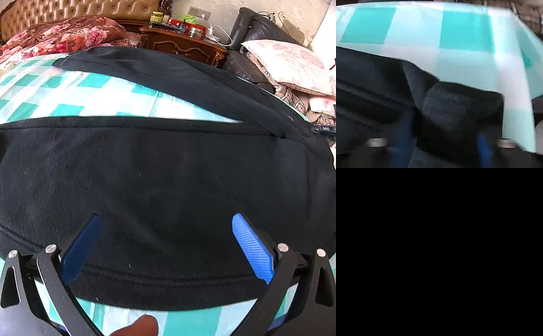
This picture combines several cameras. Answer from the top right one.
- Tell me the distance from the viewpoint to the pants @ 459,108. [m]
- 0.111 metres.
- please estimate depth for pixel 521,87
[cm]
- 14.7 centimetres.
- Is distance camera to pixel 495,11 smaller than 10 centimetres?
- Nope.
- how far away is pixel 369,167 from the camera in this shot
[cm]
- 6.5 centimetres.
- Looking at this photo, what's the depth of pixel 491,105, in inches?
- 4.4 inches.
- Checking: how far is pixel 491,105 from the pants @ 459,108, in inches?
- 0.9 inches.
